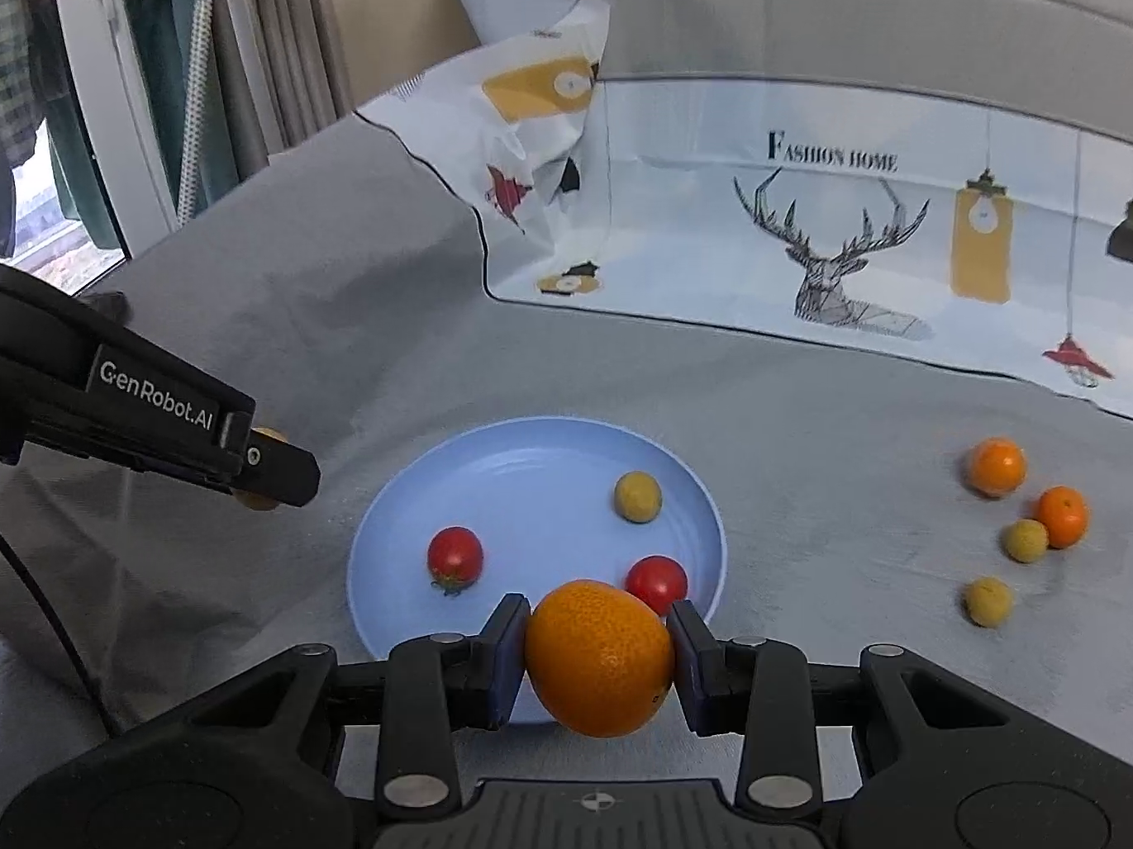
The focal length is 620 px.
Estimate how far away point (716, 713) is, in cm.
9.4
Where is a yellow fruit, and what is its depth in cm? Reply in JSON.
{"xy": [635, 490], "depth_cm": 33.5}
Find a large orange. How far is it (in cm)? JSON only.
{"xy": [993, 468], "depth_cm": 32.4}
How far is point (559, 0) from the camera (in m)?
0.472
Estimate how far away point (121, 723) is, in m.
0.233
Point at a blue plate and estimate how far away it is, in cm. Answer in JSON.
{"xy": [530, 486], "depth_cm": 36.2}
